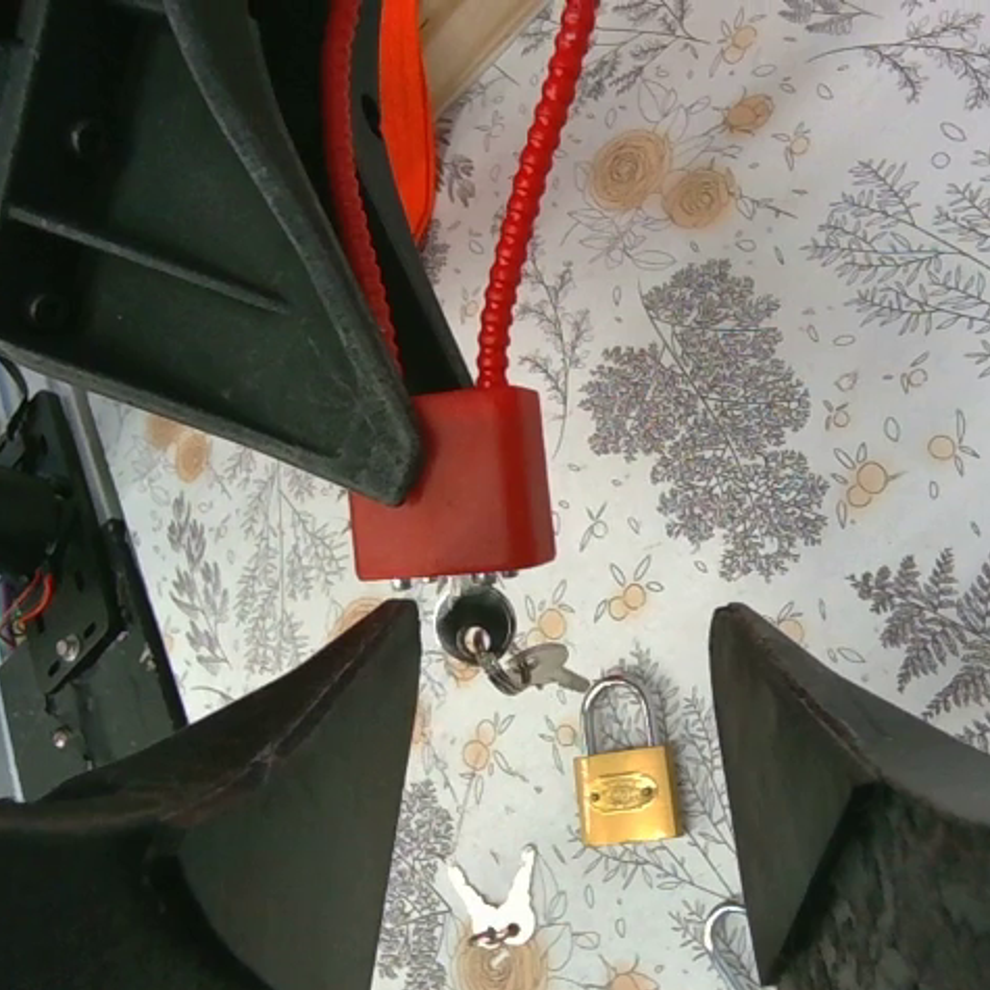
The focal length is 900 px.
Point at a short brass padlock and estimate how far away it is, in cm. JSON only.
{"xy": [624, 776], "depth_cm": 31.3}
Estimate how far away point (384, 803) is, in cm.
12.2
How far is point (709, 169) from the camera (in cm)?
37.0
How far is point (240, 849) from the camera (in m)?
0.070
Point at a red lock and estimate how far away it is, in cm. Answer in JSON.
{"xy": [472, 526], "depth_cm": 14.9}
